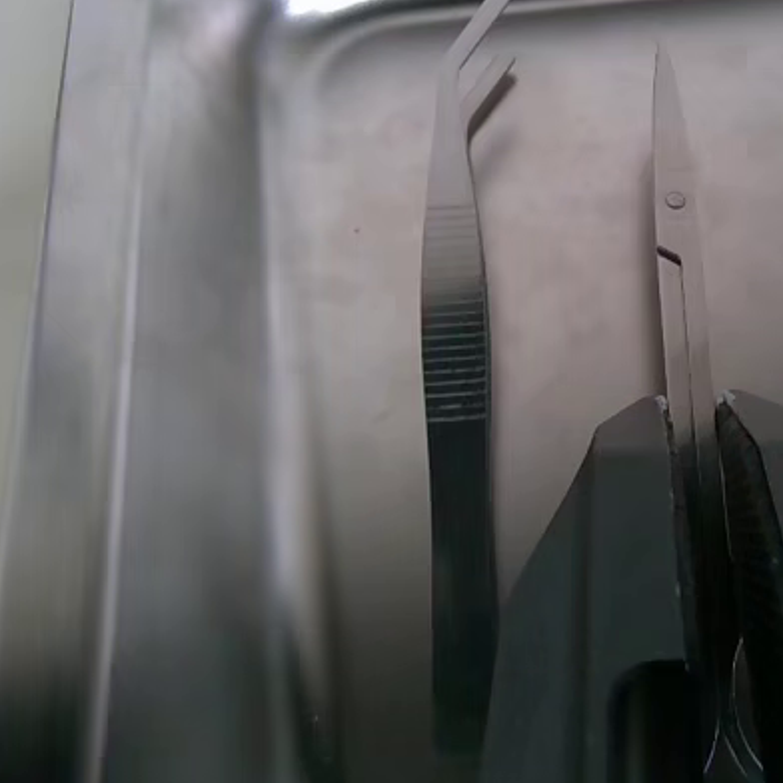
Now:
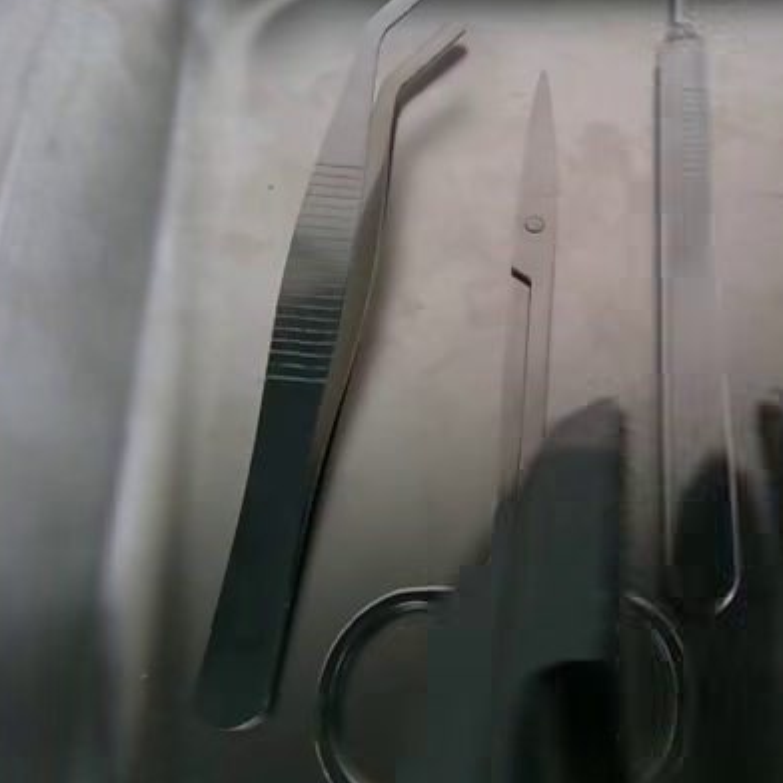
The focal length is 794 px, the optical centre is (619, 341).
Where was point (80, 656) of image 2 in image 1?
[270, 684]
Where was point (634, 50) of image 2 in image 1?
[701, 54]
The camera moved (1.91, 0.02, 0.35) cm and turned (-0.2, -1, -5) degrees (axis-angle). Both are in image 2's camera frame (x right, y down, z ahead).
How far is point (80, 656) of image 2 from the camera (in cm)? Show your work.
In image 1: (270, 684)
Lens distortion: small
Without the rotation = (270, 684) rotated by (0.2, 1, 5) degrees = (259, 647)
Parallax in x = 259 − 80 = 179 px
Pixels from centre = 259 − 619 = -360 px
Depth = (focal length × move right − pixels from centre × move ahead) ÷ parallax = (794 × 1.91 − (-360) × 0.35) ÷ 179 = (1516.54 − (-126)) ÷ 179 = 1642.54 ÷ 179 = 9.2 cm
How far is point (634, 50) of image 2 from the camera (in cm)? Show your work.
In image 1: (701, 54)
Lens distortion: small
Without the rotation = (701, 54) rotated by (0.2, 1, 5) degrees = (740, 59)
Parallax in x = 740 − 634 = 106 px
Pixels from centre = 740 − 619 = 121 px
Depth = (focal length × move right − pixels from centre × move ahead) ÷ parallax = (794 × 1.91 − 121 × 0.35) ÷ 106 = (1516.54 − 42.35) ÷ 106 = 1474.19 ÷ 106 = 13.9 cm
